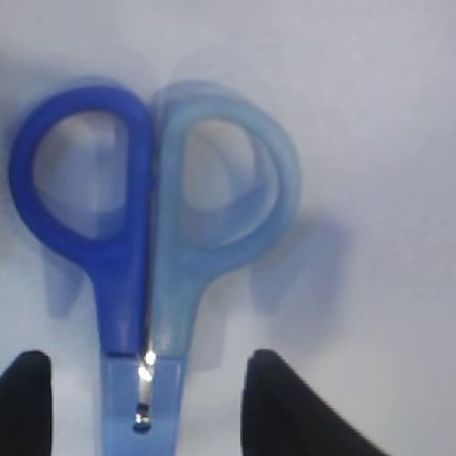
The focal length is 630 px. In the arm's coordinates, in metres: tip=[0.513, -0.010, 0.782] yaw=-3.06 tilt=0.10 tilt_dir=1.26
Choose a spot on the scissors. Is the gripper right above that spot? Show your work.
Scissors: pixel (147, 313)
Spot straight below the gripper: (149, 359)
Error right in the picture ≈ 0.000 m
Error up in the picture ≈ 0.011 m
Picture right, in the arm's axes = (cos(yaw), sin(yaw)) = (cos(-3.06), sin(-3.06)) = (-0.997, -0.082)
Picture up, in the arm's axes = (-sin(yaw), cos(yaw)) = (0.082, -0.997)
Move = error right × picture right + error up × picture up = 0.000 × (-0.997, -0.082) + 0.011 × (0.082, -0.997) = (0.001, -0.011) m
Target = tip + move = (0.513, -0.010) + (0.001, -0.011) = (0.514, -0.021) m
Length of the move = √(0.001² + (-0.011)²) = 0.011 m
Lined up (within 0.02 m)? 0.011 < 0.02, so yes
